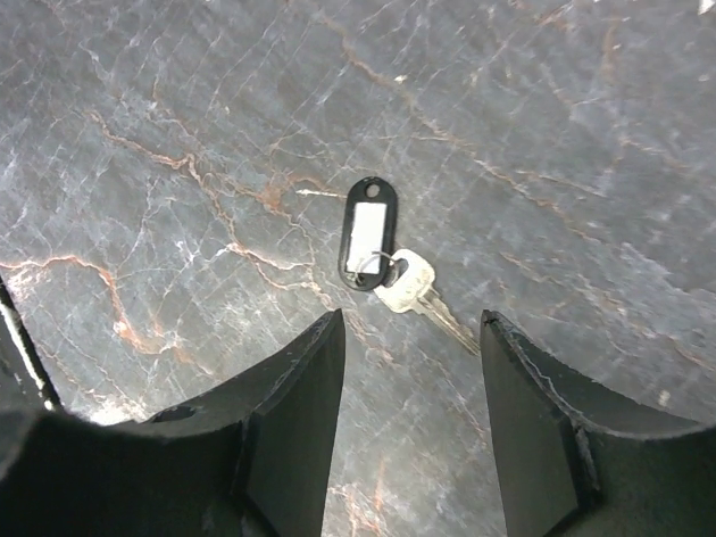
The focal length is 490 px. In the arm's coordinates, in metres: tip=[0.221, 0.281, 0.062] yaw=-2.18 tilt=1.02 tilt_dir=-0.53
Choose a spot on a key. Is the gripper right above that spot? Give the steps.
Key: at (410, 295)
Going straight down, the gripper lands at: (430, 323)
Error right in the picture: about -0.008 m
Error up in the picture: about 0.011 m
Picture right, in the arm's axes = (cos(yaw), sin(yaw)) = (cos(-2.18), sin(-2.18)) = (-0.572, -0.820)
Picture up, in the arm's axes = (-sin(yaw), cos(yaw)) = (0.820, -0.572)
Move = error right * picture right + error up * picture up = -0.008 * (-0.572, -0.820) + 0.011 * (0.820, -0.572) = (0.014, 0.000) m
Goal = tip + move = (0.221, 0.281) + (0.014, 0.000) = (0.235, 0.281) m
Distance to move = sqrt(0.014^2 + 0.000^2) = 0.014 m
Lined up (within 0.02 m)? 0.014 < 0.02, so yes
